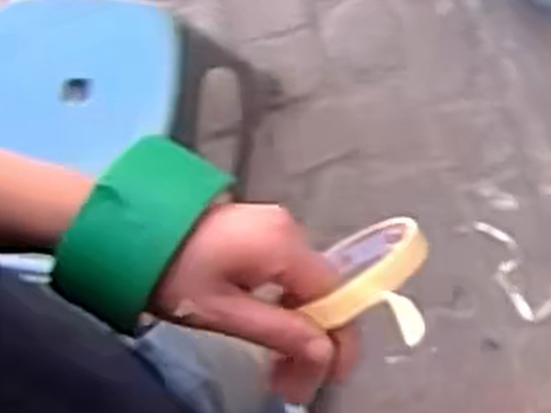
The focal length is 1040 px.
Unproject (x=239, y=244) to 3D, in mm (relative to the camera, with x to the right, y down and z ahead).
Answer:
(-15, 17, 492)

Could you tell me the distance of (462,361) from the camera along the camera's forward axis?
1404 mm

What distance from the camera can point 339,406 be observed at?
4.592 feet

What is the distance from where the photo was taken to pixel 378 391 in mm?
1403

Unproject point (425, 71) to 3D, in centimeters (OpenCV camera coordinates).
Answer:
(21.7, -19.7, 151.4)

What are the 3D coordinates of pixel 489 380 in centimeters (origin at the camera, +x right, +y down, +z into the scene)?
(28.7, 23.8, 139.4)

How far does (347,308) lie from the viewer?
0.50m

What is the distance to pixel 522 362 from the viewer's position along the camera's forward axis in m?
1.39

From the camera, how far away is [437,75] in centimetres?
150.8

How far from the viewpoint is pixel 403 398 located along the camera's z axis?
4.590 ft

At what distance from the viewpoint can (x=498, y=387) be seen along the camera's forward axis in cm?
138.8

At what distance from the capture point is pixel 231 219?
500mm
